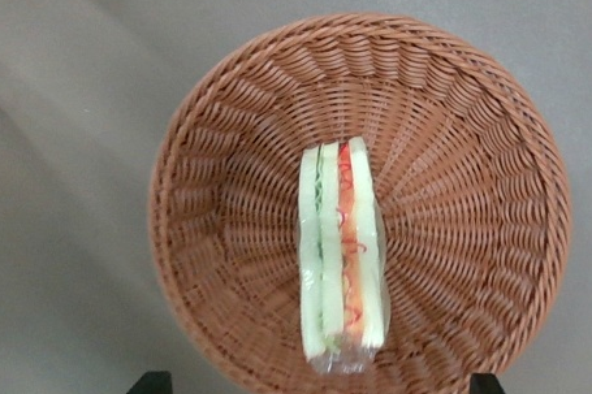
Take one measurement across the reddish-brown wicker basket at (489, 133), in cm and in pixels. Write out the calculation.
Physical span ≈ 28.7 cm
Edge pixels: (187, 332), (531, 102)
Span in pixels = √((531 - 187)² + (332 - 102)²) = 414 px
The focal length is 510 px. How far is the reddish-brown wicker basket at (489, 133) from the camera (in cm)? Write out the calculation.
Depth = focal length · physical span / span in pixels = 510 · 28.7 / 414 = 35.4 cm
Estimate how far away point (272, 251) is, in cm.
39.4
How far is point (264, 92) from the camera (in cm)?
35.7
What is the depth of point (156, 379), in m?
0.139
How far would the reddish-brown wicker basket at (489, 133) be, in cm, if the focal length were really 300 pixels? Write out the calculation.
Depth = focal length · physical span / span in pixels = 300 · 28.7 / 414 = 20.8 cm
